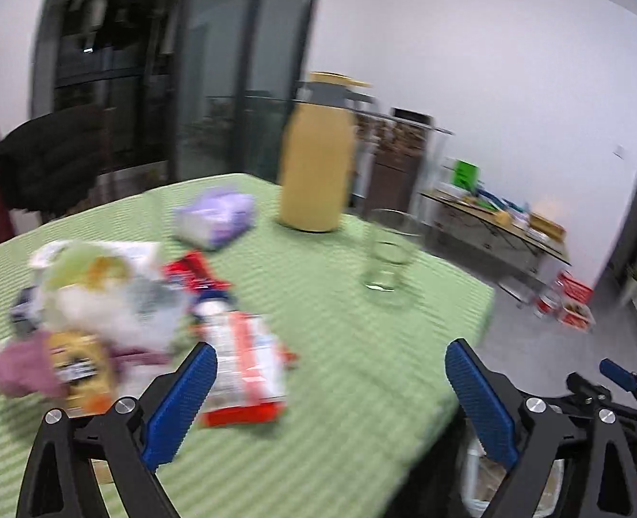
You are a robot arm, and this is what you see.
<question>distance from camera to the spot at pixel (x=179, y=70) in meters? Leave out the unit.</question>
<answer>1.60</answer>
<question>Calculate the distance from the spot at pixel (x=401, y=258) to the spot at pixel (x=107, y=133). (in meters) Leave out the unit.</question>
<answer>1.14</answer>
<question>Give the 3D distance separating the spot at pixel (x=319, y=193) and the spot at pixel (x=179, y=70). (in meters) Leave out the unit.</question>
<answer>1.89</answer>
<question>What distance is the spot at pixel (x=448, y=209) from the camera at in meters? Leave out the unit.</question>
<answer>2.25</answer>
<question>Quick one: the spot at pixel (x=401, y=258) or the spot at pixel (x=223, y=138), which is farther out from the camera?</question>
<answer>spot at pixel (x=223, y=138)</answer>
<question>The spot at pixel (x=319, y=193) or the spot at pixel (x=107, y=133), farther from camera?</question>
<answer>spot at pixel (x=107, y=133)</answer>
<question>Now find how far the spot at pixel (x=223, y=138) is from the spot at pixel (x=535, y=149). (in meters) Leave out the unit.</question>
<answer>2.48</answer>
